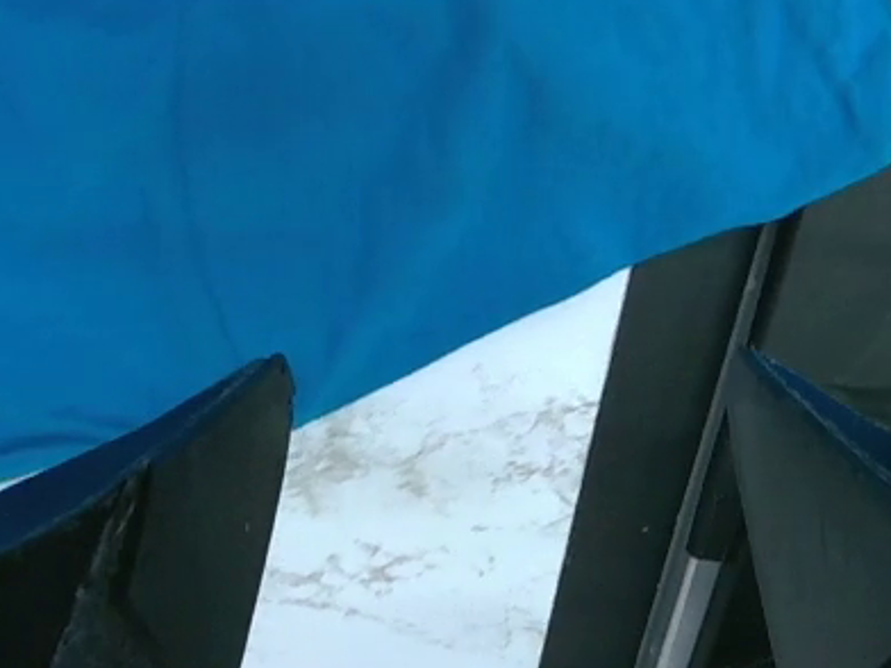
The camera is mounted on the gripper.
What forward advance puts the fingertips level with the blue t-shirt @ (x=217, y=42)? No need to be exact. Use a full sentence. Projected onto the approach axis, the distance from the fingertips to the blue t-shirt @ (x=217, y=42) comes to 9 centimeters.
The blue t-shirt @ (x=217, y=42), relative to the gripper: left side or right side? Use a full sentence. Aligning the TCP with the blue t-shirt @ (x=217, y=42) requires a shift to the left.
